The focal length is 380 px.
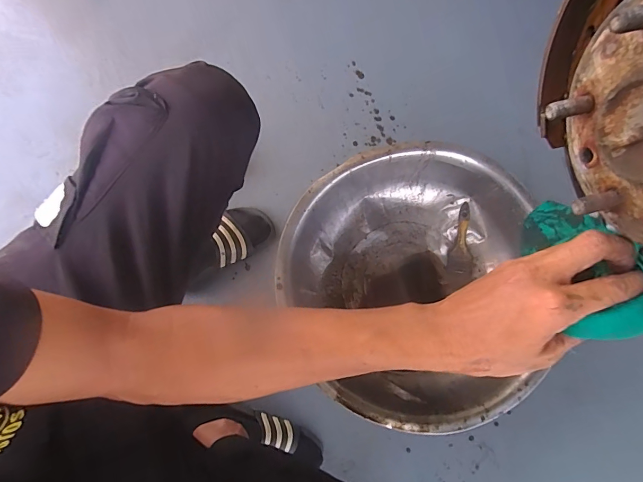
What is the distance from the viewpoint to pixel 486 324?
259 millimetres

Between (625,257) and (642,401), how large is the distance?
2.689 ft

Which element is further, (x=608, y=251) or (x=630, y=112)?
(x=608, y=251)

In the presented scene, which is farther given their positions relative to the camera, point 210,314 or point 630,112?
point 210,314

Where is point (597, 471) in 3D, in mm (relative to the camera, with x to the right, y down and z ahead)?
(570, 476, 750)

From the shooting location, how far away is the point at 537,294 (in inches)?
9.61

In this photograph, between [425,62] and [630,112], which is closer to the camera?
[630,112]

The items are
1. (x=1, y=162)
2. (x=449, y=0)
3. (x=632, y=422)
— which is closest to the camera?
(x=632, y=422)

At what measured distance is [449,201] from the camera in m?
0.802

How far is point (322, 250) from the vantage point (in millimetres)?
795

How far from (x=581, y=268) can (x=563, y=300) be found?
2.9cm

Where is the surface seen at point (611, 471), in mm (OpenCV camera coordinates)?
(594, 471, 743)

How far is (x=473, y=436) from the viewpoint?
720 millimetres

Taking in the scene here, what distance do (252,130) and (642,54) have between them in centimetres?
33.1

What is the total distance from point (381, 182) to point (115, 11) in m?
1.028

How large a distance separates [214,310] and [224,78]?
23.4cm

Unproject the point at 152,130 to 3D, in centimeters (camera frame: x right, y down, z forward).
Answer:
(-15.1, -10.0, 35.3)

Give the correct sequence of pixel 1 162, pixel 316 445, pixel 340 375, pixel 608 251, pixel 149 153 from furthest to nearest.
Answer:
pixel 1 162
pixel 316 445
pixel 149 153
pixel 340 375
pixel 608 251

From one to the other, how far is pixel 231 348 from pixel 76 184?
0.701 ft

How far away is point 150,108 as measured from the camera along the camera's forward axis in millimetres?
348

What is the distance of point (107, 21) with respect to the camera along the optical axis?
1.196 meters

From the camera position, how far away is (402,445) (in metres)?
0.722

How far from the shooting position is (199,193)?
37.7 centimetres
